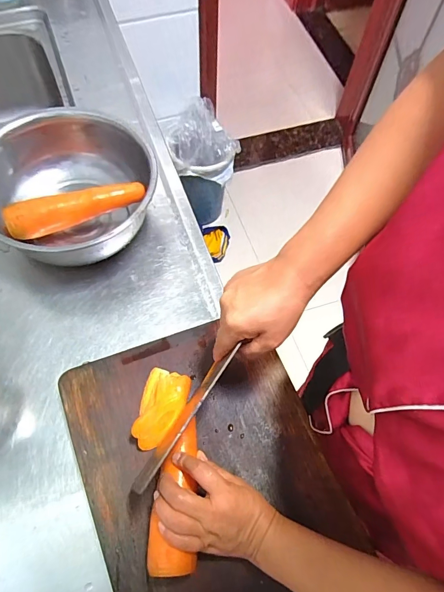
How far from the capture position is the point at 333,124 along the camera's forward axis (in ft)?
7.184

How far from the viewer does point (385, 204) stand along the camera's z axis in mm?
341

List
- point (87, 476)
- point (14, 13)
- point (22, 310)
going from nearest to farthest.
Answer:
point (87, 476) → point (22, 310) → point (14, 13)

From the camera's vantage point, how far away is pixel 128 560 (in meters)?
0.325

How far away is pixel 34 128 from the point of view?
62.9 centimetres

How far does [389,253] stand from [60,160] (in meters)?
0.557

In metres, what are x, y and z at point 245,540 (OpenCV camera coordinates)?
(0.024, 0.245, 0.307)

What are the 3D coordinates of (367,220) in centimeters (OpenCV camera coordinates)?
(12.3, -5.3, 34.2)

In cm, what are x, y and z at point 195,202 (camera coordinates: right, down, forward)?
(-11.7, -33.4, 165.3)

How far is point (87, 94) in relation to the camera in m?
0.820

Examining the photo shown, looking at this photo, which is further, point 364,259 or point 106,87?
point 106,87

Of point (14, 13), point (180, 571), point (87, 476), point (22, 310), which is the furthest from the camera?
point (14, 13)

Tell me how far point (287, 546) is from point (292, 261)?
26.6 centimetres

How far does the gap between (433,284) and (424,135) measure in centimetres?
15.6

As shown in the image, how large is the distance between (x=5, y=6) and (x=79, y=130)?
0.524 metres

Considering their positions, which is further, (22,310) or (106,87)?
(106,87)

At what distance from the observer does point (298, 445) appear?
1.357 ft

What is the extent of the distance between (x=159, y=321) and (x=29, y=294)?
0.655 feet

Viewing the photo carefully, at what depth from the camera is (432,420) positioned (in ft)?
0.638

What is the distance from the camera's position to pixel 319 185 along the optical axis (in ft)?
6.734

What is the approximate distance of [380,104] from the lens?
1.800 metres

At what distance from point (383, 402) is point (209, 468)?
0.183 meters
